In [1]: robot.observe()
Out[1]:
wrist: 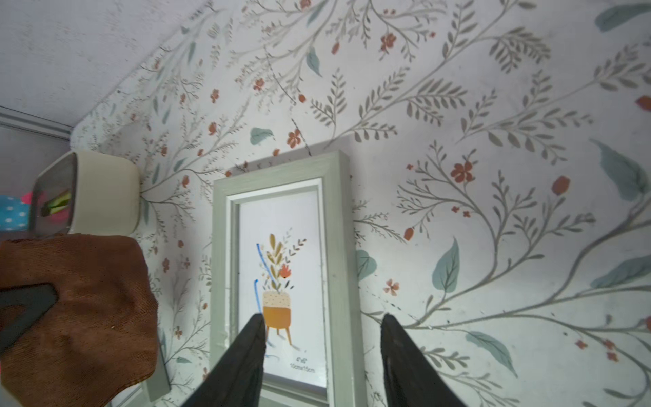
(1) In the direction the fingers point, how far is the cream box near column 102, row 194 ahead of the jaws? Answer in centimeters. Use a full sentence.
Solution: Moving straight along its axis, the tool tip reaches the level of the cream box near column 102, row 194 after 20.9cm.
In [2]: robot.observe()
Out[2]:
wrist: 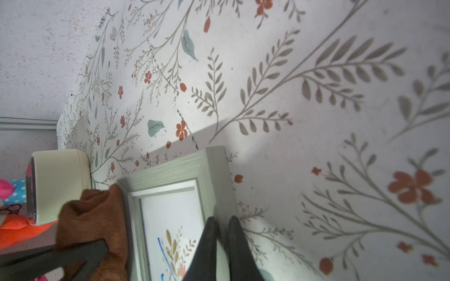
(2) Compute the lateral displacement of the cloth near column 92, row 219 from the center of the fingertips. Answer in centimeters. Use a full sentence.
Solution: In the left-right direction, the cloth near column 92, row 219 is displaced from the claw by 11.7cm to the left.
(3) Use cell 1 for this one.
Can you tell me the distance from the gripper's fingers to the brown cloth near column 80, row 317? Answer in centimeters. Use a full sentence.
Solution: The separation between the fingertips and the brown cloth near column 80, row 317 measures 21.2cm.
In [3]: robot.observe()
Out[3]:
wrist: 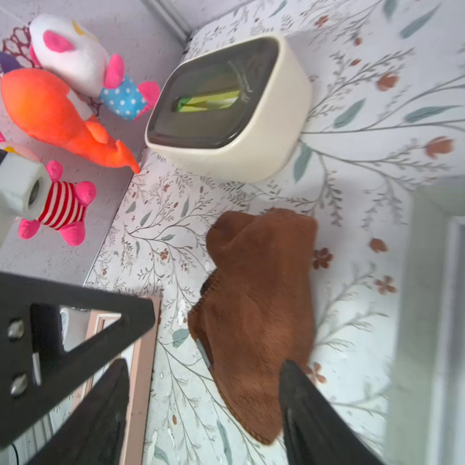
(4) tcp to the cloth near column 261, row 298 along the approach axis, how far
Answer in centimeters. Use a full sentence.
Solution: The forward offset of the cloth near column 261, row 298 from the gripper's fingertips along the gripper's axis is 8.7cm.
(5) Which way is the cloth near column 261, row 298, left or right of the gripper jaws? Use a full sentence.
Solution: With the gripper as reference, the cloth near column 261, row 298 sits to the right.
